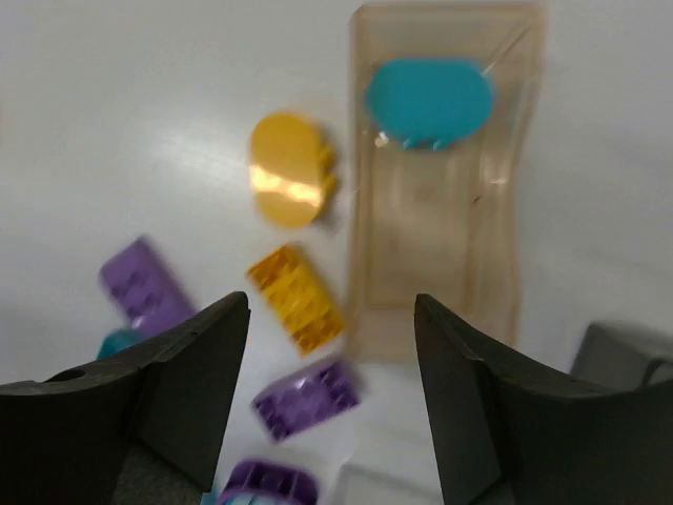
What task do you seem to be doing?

Sorting toy blocks into a container

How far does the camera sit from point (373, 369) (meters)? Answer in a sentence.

From the viewpoint of this photo, point (373, 369) is 0.262 m away.

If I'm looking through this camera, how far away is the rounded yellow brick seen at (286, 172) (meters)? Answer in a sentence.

The camera is separated from the rounded yellow brick seen at (286, 172) by 0.222 m.

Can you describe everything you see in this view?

Your two dark gripper fingers reach in from the bottom of a blurry view. Yellow, purple and teal toy blocks are scattered over a pale surface, and a teal piece sits inside a translucent tan tray. Part of a clear container shows at the bottom edge, and a dark grey object is at the right.

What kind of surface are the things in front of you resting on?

A smooth, whitish surface

